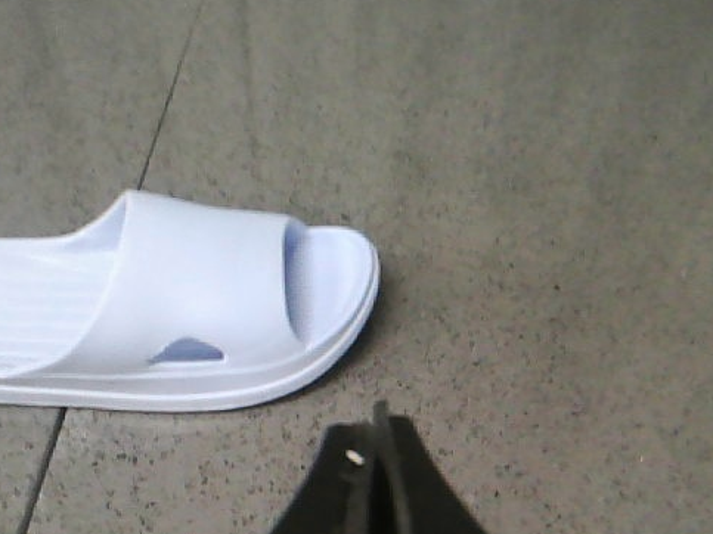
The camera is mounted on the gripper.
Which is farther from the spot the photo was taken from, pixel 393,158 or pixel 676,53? pixel 676,53
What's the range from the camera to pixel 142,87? 0.518 meters
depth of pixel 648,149 0.484 meters
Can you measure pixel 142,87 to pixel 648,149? 0.349 meters
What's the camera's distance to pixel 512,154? 0.475 meters
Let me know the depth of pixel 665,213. 0.436 meters
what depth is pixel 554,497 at 0.301 meters
